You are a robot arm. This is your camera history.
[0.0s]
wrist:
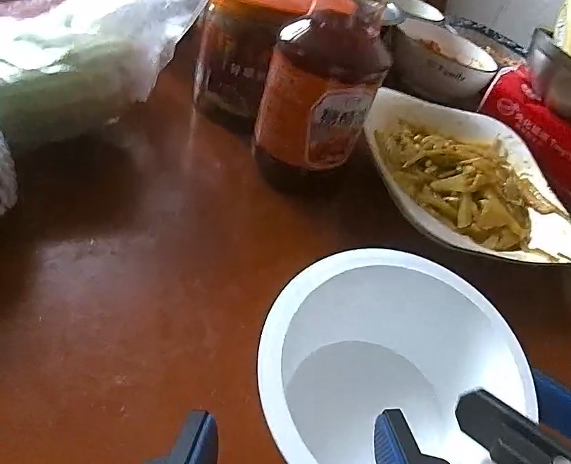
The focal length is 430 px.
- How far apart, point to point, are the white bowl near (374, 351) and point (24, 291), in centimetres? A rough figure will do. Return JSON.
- {"estimate_cm": 16}
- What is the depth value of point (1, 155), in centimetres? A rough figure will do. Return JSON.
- {"estimate_cm": 17}
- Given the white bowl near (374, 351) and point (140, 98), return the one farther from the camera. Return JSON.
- {"estimate": "point (140, 98)"}
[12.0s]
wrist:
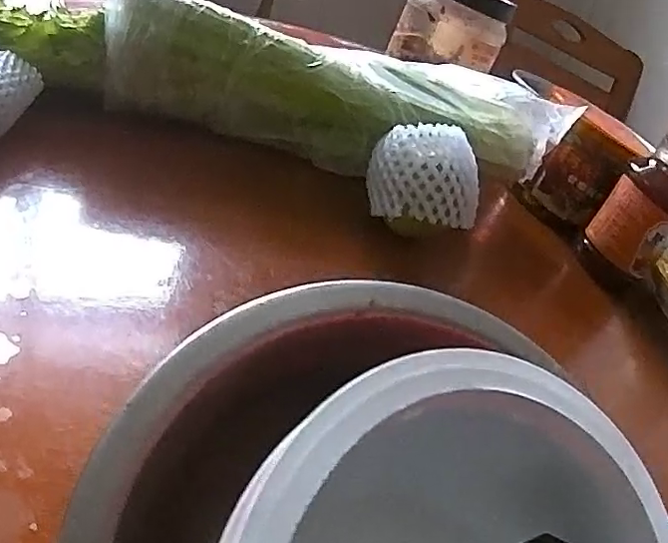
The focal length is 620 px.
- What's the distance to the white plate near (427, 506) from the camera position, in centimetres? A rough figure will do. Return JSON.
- {"estimate_cm": 13}
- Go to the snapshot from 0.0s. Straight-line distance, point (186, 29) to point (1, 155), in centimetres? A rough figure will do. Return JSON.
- {"estimate_cm": 12}
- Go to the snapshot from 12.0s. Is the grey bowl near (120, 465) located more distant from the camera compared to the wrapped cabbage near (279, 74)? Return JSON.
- {"estimate": false}
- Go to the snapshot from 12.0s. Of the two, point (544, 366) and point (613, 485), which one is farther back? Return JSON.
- {"estimate": "point (544, 366)"}
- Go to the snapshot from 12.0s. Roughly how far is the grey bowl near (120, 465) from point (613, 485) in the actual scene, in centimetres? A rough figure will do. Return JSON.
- {"estimate_cm": 10}
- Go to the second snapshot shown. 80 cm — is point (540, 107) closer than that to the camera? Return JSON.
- {"estimate": true}
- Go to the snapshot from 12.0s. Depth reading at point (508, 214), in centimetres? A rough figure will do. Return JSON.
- {"estimate_cm": 46}
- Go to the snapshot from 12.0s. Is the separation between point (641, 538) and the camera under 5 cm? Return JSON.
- {"estimate": false}
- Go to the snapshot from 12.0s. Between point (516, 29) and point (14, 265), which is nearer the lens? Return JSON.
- {"estimate": "point (14, 265)"}
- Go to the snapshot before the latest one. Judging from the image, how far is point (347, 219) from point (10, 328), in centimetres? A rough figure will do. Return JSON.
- {"estimate_cm": 19}
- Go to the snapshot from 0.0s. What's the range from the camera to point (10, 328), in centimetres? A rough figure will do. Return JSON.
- {"estimate_cm": 16}
